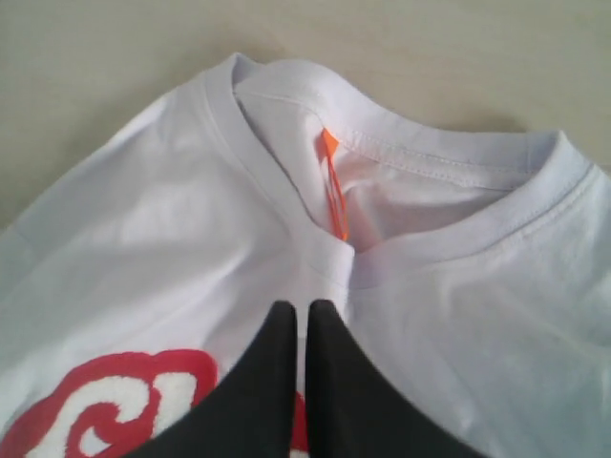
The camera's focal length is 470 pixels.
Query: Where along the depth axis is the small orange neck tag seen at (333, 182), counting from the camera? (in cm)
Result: Approximately 22.5cm
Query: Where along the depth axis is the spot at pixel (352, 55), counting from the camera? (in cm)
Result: Approximately 22.6cm
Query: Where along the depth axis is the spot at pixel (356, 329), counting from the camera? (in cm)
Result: Approximately 22.1cm
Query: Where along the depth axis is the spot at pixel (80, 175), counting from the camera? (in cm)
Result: Approximately 26.4cm
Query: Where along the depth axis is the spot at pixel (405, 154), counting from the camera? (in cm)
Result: Approximately 21.8cm
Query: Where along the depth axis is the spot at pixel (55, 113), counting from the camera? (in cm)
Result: Approximately 27.1cm
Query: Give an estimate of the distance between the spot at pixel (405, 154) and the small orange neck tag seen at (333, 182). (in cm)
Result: Approximately 3.6cm
